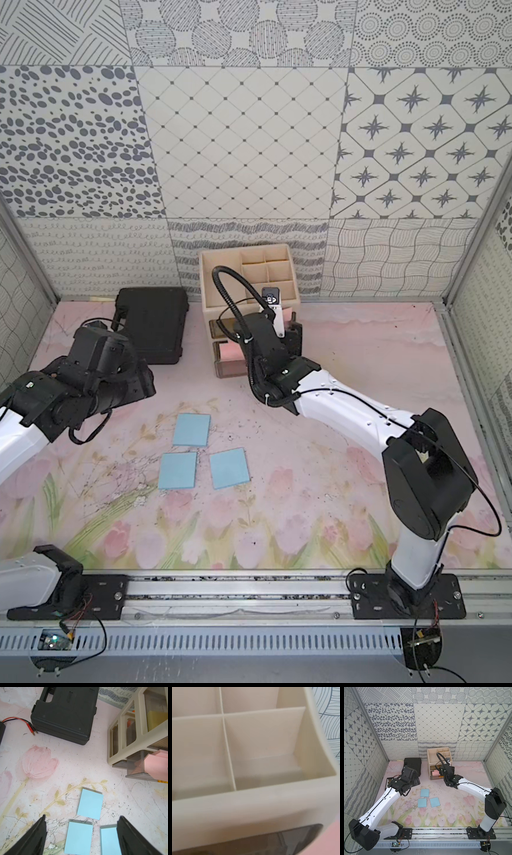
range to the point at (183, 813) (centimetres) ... 8.6
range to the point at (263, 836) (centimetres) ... 11.5
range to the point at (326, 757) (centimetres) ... 11.1
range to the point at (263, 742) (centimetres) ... 13.5
